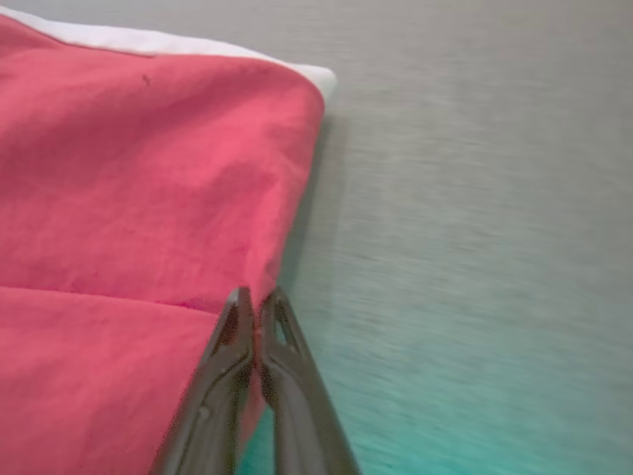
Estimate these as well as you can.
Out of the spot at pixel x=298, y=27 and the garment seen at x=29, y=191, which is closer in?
the garment seen at x=29, y=191
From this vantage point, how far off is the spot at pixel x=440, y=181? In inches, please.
5 inches or so.
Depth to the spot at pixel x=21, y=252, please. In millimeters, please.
It's 114 millimeters away.
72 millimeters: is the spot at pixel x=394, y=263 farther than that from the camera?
Yes
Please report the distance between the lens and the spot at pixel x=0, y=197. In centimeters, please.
That's 12 centimeters.
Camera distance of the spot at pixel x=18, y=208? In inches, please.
Maybe 5 inches.
